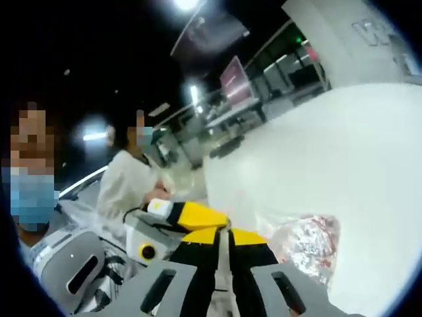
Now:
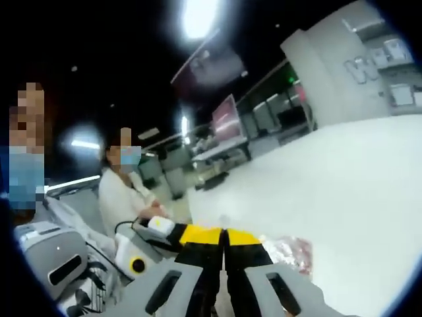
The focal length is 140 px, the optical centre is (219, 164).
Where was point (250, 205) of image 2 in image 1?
[267, 170]
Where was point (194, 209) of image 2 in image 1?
[209, 179]
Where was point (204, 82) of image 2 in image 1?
[204, 48]
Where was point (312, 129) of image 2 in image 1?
[327, 88]
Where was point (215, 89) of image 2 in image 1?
[217, 53]
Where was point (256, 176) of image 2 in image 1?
[272, 138]
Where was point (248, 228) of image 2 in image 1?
[266, 198]
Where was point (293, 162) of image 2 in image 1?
[311, 122]
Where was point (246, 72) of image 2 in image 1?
[248, 32]
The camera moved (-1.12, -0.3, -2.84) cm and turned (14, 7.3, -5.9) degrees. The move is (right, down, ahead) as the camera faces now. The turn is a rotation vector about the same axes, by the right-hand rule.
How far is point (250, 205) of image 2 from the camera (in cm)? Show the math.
In image 1: (267, 170)
Lens distortion: small
Corrected for the turn = (267, 170) rotated by (-14, -7.3, 5.9) degrees = (247, 209)
Disparity in y = 209 − 205 = 4 px, too small to triangulate
Depth ≈ 30.8 cm
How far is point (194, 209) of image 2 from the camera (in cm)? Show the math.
In image 1: (209, 179)
Lens distortion: small
Corrected for the turn = (209, 179) rotated by (-14, -7.3, 5.9) degrees = (186, 214)
Disparity in x = 186 − 194 = -8 px, too small to triangulate
Depth ≈ 40.9 cm
